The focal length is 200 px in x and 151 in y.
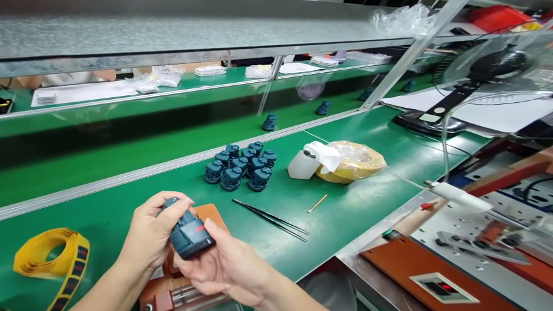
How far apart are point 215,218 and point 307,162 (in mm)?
297

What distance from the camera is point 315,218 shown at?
0.525 m

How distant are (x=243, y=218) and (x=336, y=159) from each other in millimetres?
271

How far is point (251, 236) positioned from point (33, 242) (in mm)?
397

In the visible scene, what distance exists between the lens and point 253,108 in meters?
2.142

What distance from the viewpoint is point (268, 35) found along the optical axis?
51.9 cm

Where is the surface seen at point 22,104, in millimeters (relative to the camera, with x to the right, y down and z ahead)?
(-1117, -306, 550)

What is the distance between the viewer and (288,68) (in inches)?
61.02

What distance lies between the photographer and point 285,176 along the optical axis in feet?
2.023

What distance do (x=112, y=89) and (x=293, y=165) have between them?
1126 mm

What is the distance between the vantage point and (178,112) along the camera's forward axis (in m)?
1.232

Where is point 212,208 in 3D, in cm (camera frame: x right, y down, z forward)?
(-13.9, 15.9, 43.5)

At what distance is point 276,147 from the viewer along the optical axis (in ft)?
2.318

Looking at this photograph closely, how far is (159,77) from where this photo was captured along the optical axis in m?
0.990

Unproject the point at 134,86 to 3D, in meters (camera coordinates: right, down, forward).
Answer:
(-0.746, -0.508, 0.880)

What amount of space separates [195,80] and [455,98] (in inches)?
48.16

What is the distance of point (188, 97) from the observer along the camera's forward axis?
1.198 meters
